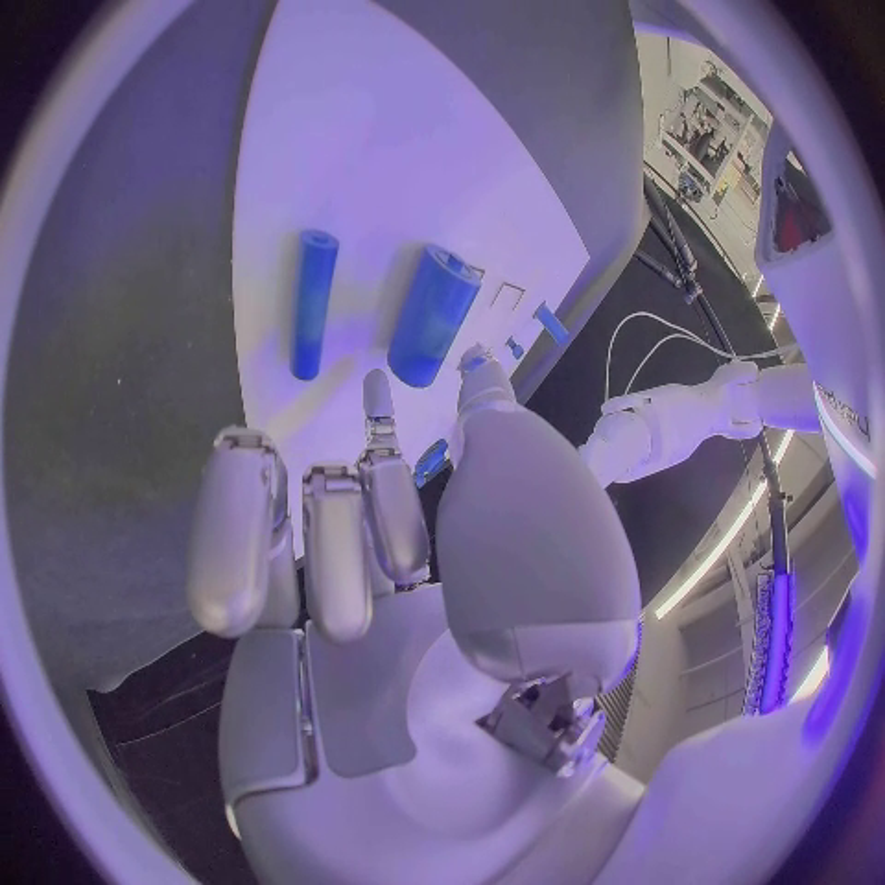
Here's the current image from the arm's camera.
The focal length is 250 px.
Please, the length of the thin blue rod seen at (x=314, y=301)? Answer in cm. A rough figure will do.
5
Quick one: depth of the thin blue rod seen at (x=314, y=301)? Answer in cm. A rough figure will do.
8
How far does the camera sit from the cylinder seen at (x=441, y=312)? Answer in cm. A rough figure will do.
11
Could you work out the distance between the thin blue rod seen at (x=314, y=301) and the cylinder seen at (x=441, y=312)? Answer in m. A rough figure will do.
0.06
